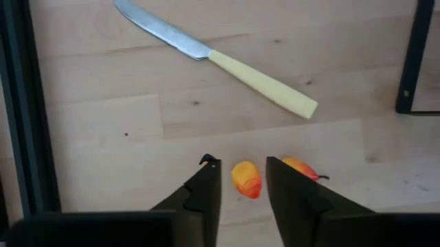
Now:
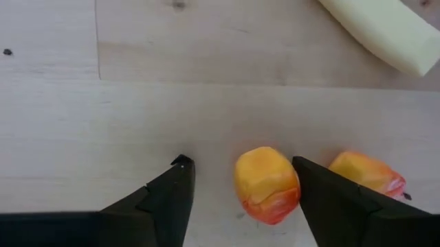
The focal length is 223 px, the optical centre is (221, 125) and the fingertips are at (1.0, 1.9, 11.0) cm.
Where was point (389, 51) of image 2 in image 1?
[291, 109]
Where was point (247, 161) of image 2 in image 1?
[235, 168]
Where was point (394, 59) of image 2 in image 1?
[295, 112]
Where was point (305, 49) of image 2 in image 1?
[256, 113]
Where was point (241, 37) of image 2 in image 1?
[226, 112]
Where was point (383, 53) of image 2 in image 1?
[290, 110]
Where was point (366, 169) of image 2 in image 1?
[292, 164]
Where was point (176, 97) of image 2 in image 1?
[201, 142]
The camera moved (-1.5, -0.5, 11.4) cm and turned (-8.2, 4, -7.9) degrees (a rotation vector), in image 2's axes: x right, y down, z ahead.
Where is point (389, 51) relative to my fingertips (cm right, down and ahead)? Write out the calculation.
Same point in image 1: (291, 109)
Lens distortion: small
Corrected for the turn = (291, 109) rotated by (8.2, -4, 7.9) degrees = (279, 86)
Disparity in x = 279 - 389 = -110 px
Pixels from centre = 279 - 221 = 58 px
Depth = (focal length * move right - pixels from centre * move ahead) / disparity = (223 * (-1.5) - 58 * 11.4) / (-110) = (-334.5 - 661.2) / (-110) = -995.7 / (-110) = 9.1 cm
Right of the camera = (x - centre x) * depth / focal length = (389 - 221) * 9.1 / 223 = 6.9 cm
Down from the camera = (y - centre y) * depth / focal length = (51 - 125) * 9.1 / 223 = -3.0 cm
From the fingertips = (right, down, depth) - fingertips = (6.9, -3.0, 9.1) - (1.0, 1.9, 11.0) = (5.9, -4.9, -1.9) cm
Would closing now pinch that exact spot? no
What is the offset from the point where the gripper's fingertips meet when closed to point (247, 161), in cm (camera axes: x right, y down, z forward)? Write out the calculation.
Same point in image 1: (235, 168)
Lens distortion: small
Corrected for the turn = (235, 168) rotated by (8.2, -4, 7.9) degrees = (216, 136)
Disparity in x = 216 - 247 = -31 px
Pixels from centre = 216 - 221 = -5 px
Depth = (focal length * move right - pixels from centre * move ahead) / disparity = (223 * (-1.5) - (-5) * 11.4) / (-31) = (-334.5 - (-57)) / (-31) = -277.5 / (-31) = 9.0 cm
Right of the camera = (x - centre x) * depth / focal length = (247 - 221) * 9.0 / 223 = 1.0 cm
Down from the camera = (y - centre y) * depth / focal length = (161 - 125) * 9.0 / 223 = 1.5 cm
From the fingertips = (right, down, depth) - fingertips = (1.0, 1.5, 9.0) - (1.0, 1.9, 11.0) = (0.0, -0.4, -2.0) cm
Would closing now pinch that exact spot? maybe
